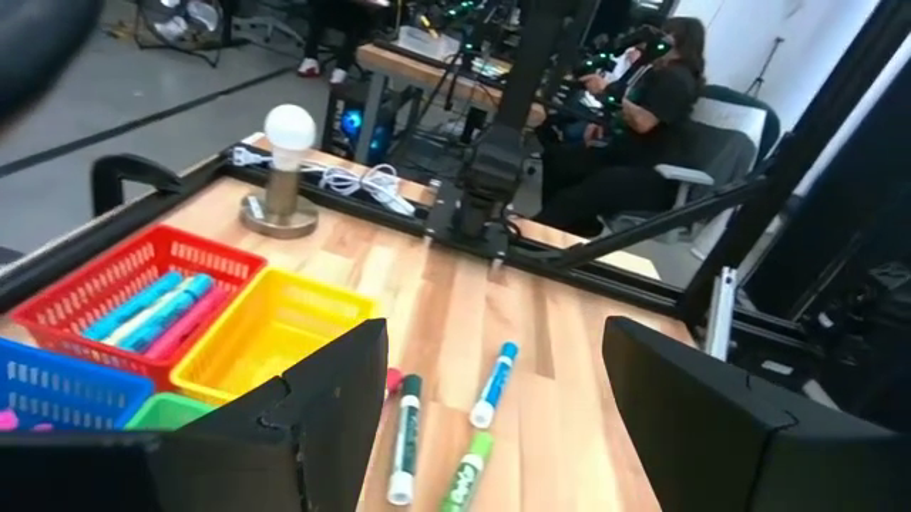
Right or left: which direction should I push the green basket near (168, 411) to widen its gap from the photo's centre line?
left
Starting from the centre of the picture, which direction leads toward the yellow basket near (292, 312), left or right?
left
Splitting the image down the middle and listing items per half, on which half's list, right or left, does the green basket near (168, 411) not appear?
right
